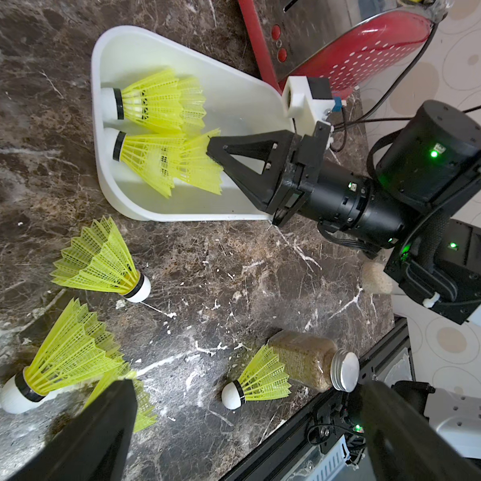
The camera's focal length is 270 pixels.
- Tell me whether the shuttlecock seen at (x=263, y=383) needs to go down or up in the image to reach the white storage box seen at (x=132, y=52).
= up
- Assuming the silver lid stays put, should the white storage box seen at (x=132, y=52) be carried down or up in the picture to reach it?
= down
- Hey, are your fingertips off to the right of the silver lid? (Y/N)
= N
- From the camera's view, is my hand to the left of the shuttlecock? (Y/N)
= Y
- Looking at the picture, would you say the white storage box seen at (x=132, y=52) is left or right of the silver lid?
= left
